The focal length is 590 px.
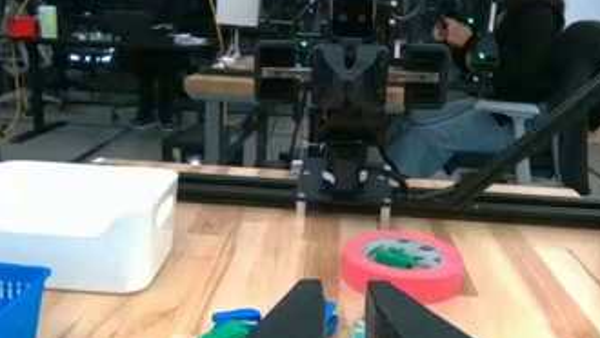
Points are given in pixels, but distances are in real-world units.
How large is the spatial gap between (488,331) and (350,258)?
0.143m

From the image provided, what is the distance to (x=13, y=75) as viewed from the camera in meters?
4.329

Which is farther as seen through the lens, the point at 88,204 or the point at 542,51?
the point at 542,51

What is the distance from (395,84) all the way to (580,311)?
278 millimetres

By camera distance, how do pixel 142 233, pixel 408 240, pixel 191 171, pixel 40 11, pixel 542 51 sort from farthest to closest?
pixel 40 11, pixel 542 51, pixel 191 171, pixel 408 240, pixel 142 233

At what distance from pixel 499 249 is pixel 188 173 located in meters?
0.431

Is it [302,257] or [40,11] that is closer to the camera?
[302,257]

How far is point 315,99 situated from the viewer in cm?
57.6

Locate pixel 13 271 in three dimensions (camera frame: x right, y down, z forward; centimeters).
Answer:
(-21.2, 7.6, 42.9)

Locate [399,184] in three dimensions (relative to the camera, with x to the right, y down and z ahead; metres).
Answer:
(0.135, 0.022, 0.807)

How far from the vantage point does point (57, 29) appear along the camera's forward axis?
3850 millimetres

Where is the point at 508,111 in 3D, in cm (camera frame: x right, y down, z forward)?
(77.8, -21.1, 222.1)

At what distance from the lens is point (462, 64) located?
7.332 ft

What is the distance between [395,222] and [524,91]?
5.620 ft

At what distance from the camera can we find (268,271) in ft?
1.905

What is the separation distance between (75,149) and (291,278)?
3.642m

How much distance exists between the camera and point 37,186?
61.7cm

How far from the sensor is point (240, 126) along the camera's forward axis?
2670 millimetres

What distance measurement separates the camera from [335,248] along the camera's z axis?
647mm

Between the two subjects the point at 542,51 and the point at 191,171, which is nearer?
the point at 191,171

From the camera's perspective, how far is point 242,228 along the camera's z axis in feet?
2.262

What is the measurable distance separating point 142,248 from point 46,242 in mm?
81

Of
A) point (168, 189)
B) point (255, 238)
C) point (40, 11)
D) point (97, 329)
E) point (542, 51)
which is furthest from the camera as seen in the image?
point (40, 11)
